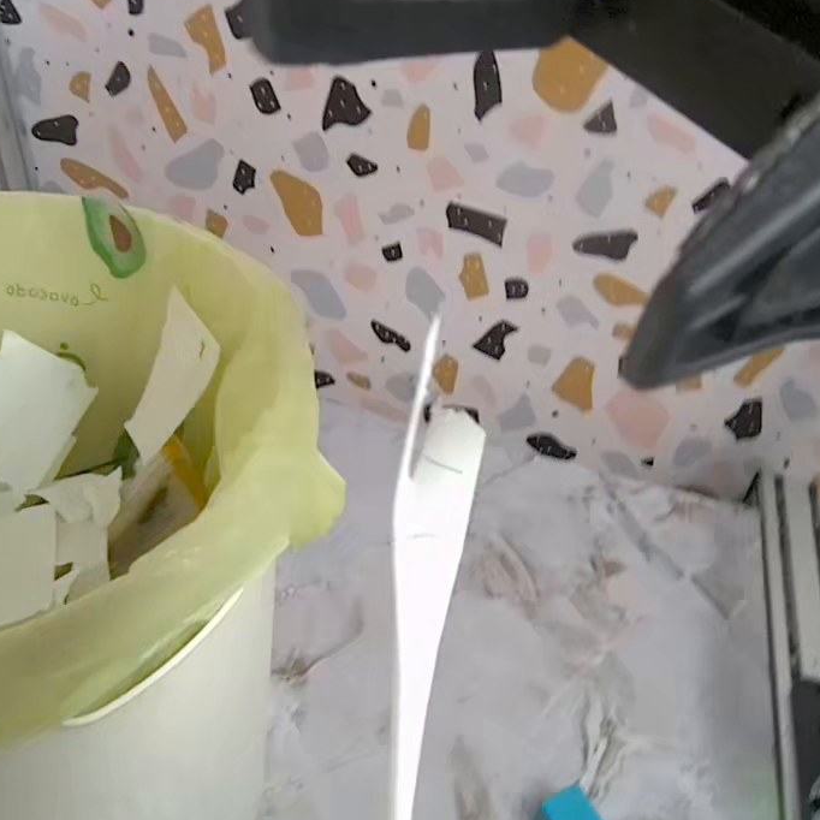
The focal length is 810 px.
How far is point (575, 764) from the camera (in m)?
0.530
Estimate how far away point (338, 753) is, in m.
0.523
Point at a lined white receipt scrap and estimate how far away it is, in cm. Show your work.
Position in the image: (185, 363)
Edges: (152, 453), (197, 316)
Size in pixels = sqrt((197 - 152)**2 + (453 - 316)**2) = 144 px
Actual size ~ 6.4 cm
Distance = focal length * actual size / size in pixels = 810 * 6.4 / 144 = 36.0 cm
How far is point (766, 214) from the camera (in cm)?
8.6
